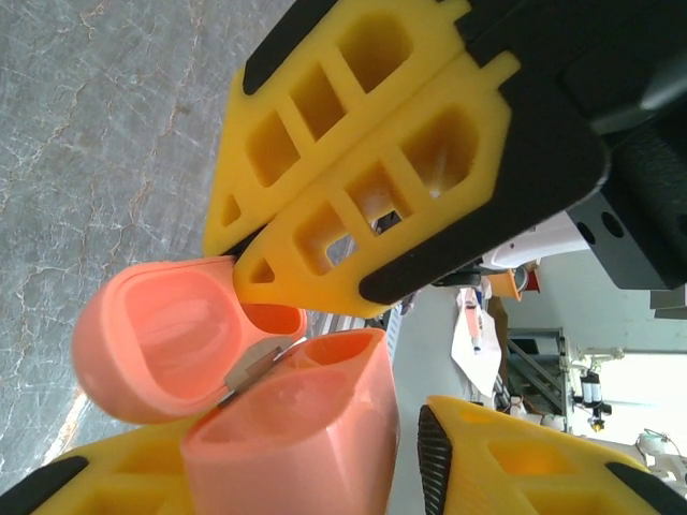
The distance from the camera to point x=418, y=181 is 62 millimeters.
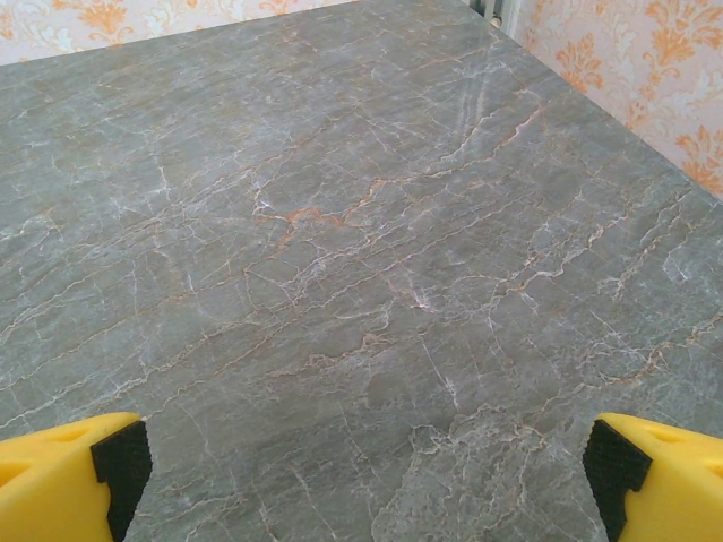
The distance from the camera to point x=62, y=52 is 364 millimeters.
